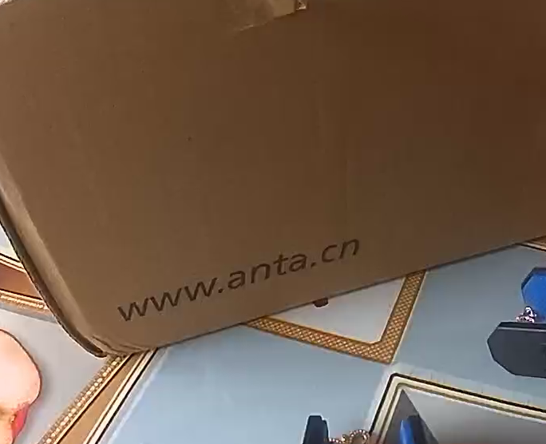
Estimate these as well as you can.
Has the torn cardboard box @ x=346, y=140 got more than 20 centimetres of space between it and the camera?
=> No
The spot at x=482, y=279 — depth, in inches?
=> 6.3 inches from the camera.
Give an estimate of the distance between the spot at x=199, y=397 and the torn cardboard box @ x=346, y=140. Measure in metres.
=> About 0.084 metres apart.
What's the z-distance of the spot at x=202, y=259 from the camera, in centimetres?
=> Close to 13.5 centimetres.
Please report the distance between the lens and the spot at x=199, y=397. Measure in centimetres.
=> Somewhere near 13.8 centimetres.
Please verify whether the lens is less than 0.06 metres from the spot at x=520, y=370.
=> No
